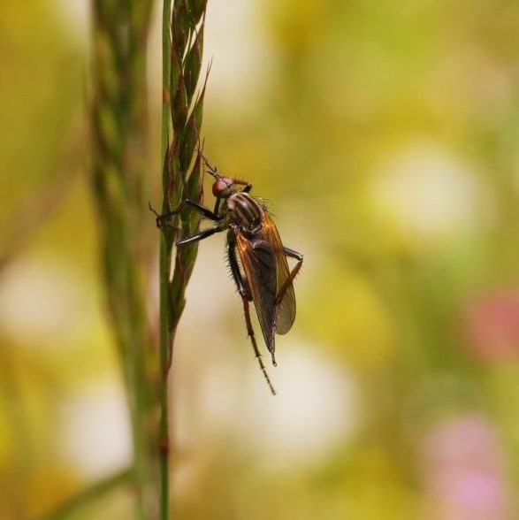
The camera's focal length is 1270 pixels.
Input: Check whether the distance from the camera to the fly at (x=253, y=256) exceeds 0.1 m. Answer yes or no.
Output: No.
